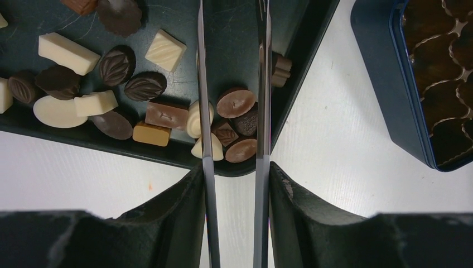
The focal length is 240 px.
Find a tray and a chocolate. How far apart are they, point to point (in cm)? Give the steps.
Tray: at (301, 16), depth ≈ 20.7 cm
Chocolate: at (145, 87), depth ≈ 20.4 cm
Offset in the image plane ≈ 14.8 cm
Depth offset = 20.7 − 20.4 = 0.3 cm
Distance = √(offset in the image plane² + depth offset²) = √(14.8² + 0.3²) = 14.8 cm
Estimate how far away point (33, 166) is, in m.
0.239
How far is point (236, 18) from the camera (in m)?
0.202
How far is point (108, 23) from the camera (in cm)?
17.6
